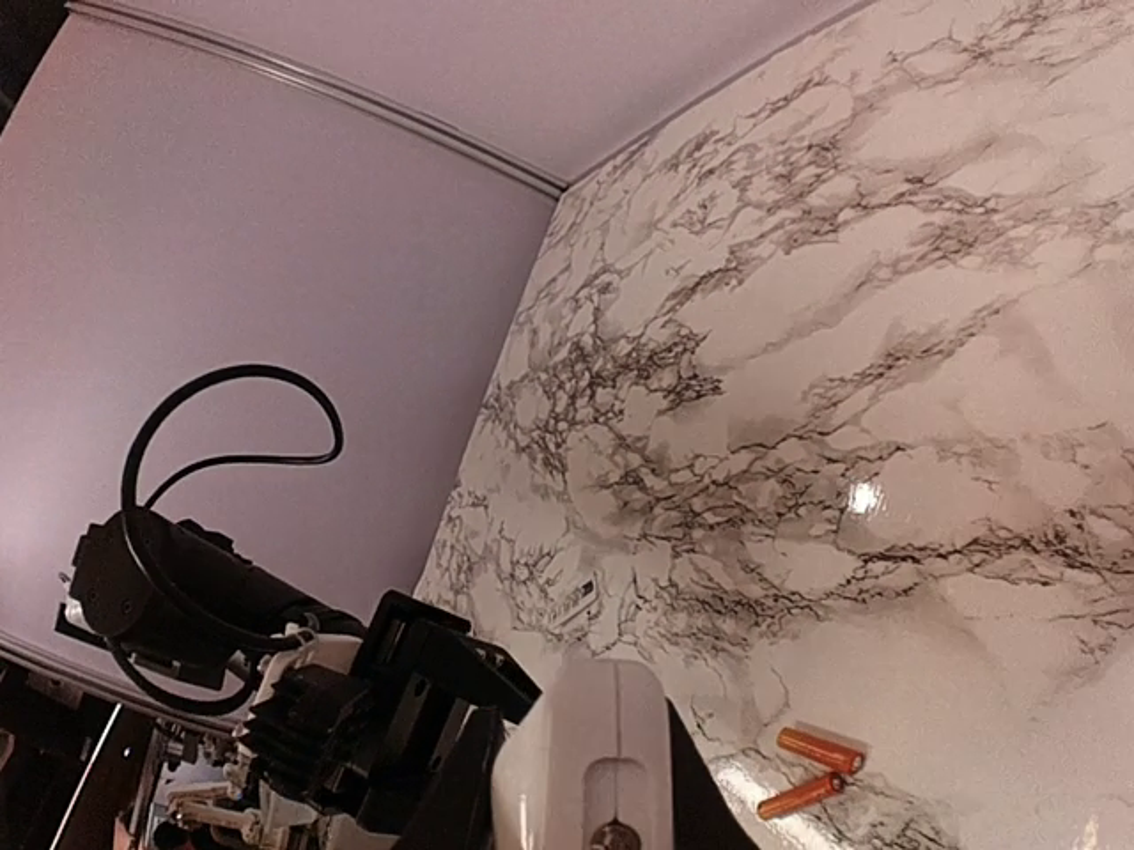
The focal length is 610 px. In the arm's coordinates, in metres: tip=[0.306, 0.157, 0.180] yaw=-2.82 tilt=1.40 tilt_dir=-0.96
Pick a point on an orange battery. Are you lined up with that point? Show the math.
Orange battery: pixel (821, 788)
Going straight down, the gripper lands at: (982, 740)
Gap right in the picture ≈ -0.071 m
Gap up in the picture ≈ 0.004 m
Picture right, in the arm's axes = (cos(yaw), sin(yaw)) = (cos(-2.82), sin(-2.82)) = (-0.949, -0.316)
Picture up, in the arm's axes = (-sin(yaw), cos(yaw)) = (0.316, -0.949)
Move = gap right × picture right + gap up × picture up = -0.071 × (-0.949, -0.316) + 0.004 × (0.316, -0.949) = (0.069, 0.019) m
Target = tip + move = (0.306, 0.157) + (0.069, 0.019) = (0.375, 0.176) m
Distance to move = √(0.069² + 0.019²) = 0.072 m
Lined up (within 0.02 m)? 0.072 ≥ 0.02, so no
